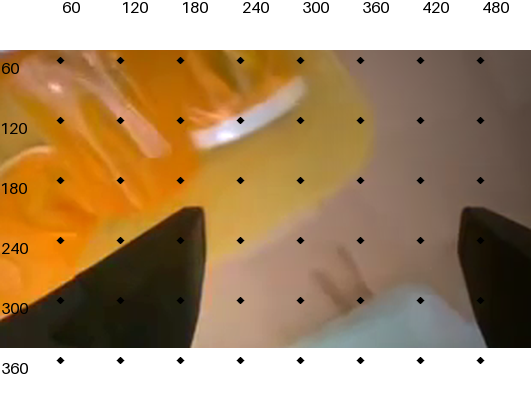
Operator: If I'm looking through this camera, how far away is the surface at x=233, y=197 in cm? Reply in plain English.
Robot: 24.2 cm, roughly.
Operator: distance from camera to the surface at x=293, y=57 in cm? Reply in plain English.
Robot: 22.1 cm.
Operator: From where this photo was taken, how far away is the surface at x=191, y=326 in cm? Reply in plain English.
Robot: Depth: 9.7 cm.
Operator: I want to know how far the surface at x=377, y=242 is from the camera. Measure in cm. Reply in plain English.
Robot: Somewhere near 25.6 cm.
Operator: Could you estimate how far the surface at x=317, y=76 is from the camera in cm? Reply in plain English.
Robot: It's about 22.6 cm away.
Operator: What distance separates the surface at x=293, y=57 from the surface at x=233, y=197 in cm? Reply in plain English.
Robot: About 6.5 cm.
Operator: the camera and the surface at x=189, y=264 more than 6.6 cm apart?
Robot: Yes
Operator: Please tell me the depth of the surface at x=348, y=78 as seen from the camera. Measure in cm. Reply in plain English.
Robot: Its depth is about 22.7 cm.
